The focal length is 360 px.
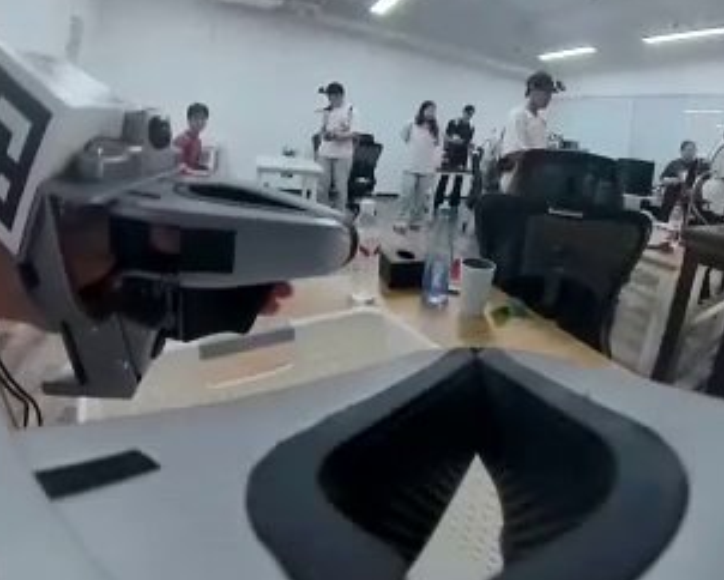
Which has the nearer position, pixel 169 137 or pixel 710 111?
pixel 169 137

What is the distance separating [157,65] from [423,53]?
3963 millimetres

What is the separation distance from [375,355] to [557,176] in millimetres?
729

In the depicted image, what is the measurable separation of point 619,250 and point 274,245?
3.299ft

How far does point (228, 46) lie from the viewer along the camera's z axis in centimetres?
445.9

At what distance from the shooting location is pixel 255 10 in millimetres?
4267

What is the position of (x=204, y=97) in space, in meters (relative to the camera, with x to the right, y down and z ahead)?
(-2.363, -2.512, 4.716)

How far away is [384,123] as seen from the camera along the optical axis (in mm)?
5212

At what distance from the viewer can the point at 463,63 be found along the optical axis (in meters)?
4.94

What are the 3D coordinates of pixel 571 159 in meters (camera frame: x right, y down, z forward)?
(0.530, -0.316, 0.779)

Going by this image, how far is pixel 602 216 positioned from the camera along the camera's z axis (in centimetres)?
80.9

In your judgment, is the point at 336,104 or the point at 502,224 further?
the point at 336,104

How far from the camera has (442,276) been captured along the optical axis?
859 millimetres

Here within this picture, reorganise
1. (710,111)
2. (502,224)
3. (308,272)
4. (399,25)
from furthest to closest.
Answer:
(399,25)
(710,111)
(502,224)
(308,272)

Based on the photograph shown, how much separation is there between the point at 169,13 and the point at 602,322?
6.08 m

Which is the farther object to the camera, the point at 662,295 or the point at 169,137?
the point at 662,295

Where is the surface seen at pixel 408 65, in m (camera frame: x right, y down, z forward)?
(0.566, -3.397, 4.868)

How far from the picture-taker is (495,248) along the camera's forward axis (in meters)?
1.01

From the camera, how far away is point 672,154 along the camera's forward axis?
340.8 centimetres

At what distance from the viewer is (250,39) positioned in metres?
4.46

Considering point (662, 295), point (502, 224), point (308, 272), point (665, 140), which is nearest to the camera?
point (308, 272)

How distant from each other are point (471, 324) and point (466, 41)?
5764 mm

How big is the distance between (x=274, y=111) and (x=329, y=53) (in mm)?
1171
